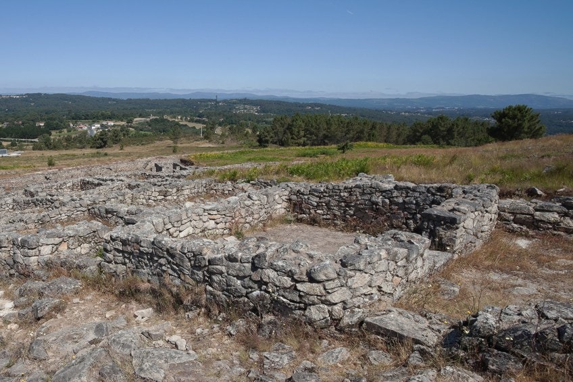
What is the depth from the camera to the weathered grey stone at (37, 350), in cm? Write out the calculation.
Edge pixels: (38, 338), (38, 359)
Real span across the line of sight ≈ 30.1 cm
Apparent span = 359 - 338 = 21 px
Focal length ≈ 370 px
Depth = focal length × real span / apparent span = 370 × 30.1 / 21 = 530.3 cm
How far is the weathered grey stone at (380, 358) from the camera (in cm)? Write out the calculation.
Edge pixels: (367, 358), (391, 358)
Real span across the line of sight ≈ 31.5 cm
Apparent span = 391 - 367 = 24 px
Depth = focal length × real span / apparent span = 370 × 31.5 / 24 = 485.6 cm
